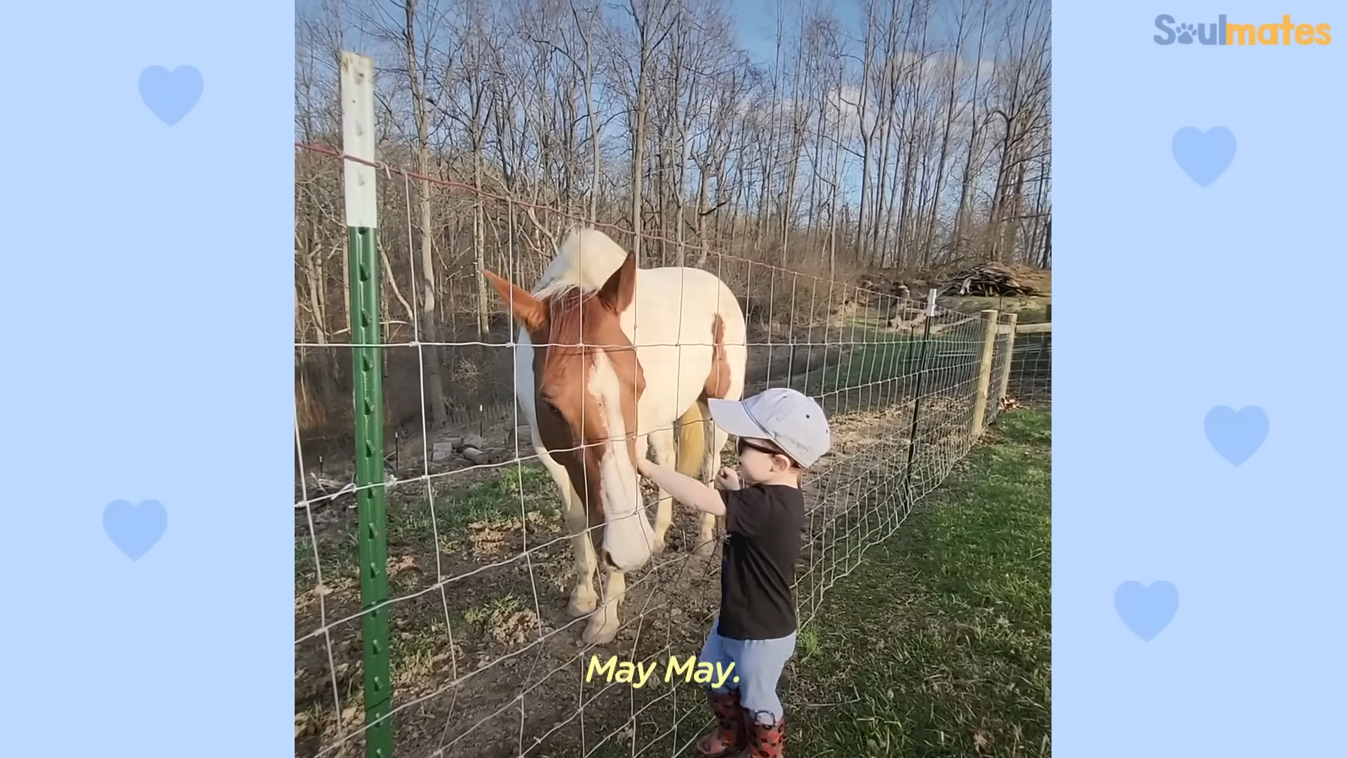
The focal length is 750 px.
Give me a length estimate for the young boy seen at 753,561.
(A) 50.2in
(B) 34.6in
B
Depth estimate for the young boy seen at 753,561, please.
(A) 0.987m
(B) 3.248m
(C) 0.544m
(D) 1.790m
D
